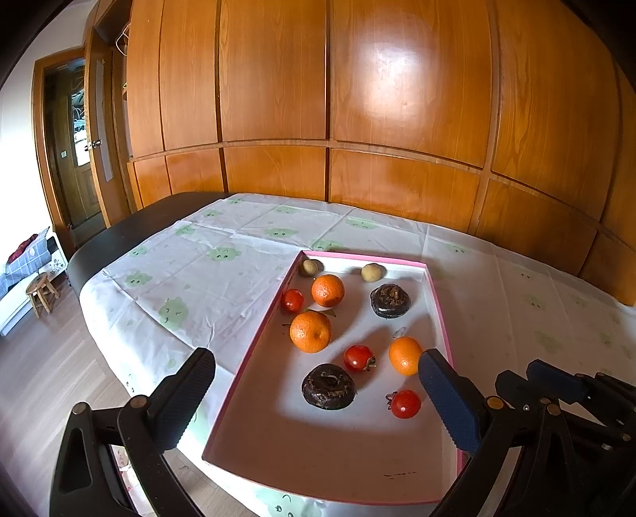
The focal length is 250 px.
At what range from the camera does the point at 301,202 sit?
0.605 metres

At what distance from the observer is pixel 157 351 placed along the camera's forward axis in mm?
234

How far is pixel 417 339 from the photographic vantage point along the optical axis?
0.252m

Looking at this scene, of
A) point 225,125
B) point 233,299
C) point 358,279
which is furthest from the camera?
point 225,125

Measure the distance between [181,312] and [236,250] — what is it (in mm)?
165

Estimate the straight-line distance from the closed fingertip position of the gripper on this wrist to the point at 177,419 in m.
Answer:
0.083

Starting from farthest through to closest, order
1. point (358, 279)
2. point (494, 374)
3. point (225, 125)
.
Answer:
point (225, 125) > point (358, 279) > point (494, 374)

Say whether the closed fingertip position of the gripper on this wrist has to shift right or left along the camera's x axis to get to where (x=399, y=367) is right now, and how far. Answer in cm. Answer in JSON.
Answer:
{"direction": "right", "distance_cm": 7.7}

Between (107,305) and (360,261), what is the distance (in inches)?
16.37

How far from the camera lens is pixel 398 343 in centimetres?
21.4

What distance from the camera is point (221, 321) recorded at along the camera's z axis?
278mm

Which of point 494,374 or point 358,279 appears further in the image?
point 358,279

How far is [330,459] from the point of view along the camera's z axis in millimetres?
153

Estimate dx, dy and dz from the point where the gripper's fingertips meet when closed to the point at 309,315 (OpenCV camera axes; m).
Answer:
(-0.006, 0.001, 0.099)

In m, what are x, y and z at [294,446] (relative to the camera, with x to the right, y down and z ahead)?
(-0.017, 0.137, 0.162)

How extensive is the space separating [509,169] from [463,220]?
177 millimetres

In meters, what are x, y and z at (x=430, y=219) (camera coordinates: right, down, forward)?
(0.276, -0.139, 0.531)

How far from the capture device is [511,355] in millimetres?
224

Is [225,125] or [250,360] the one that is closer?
[250,360]

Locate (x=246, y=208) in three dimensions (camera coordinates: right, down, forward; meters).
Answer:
(-0.175, -0.173, 0.582)

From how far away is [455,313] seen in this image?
287 millimetres

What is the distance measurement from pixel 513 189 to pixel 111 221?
7.712 ft

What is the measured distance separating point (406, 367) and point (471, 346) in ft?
0.364

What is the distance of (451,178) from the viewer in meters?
0.455

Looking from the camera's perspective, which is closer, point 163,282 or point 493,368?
point 493,368

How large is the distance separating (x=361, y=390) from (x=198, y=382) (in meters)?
0.163

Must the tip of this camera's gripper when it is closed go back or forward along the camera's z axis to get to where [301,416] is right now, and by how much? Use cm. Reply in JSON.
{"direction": "forward", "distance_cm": 5.4}
